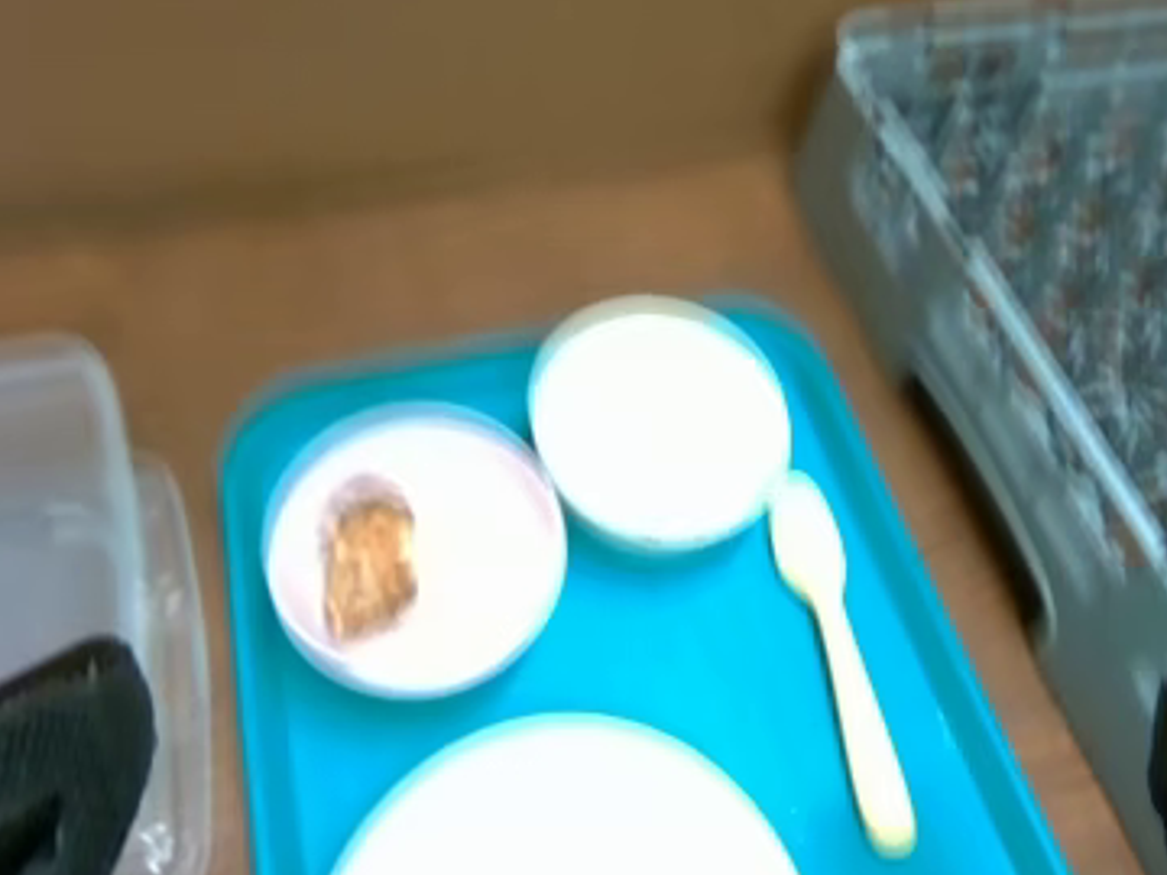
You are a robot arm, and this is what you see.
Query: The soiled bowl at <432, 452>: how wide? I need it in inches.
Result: It measures about 4.7 in.
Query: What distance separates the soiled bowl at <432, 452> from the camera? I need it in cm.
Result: Close to 46.9 cm.
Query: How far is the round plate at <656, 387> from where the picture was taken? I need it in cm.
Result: The round plate at <656, 387> sits about 52.9 cm away.
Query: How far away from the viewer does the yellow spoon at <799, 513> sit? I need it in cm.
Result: 50.3 cm or so.
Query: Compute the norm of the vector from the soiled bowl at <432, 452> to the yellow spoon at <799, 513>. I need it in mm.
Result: 174 mm or so.
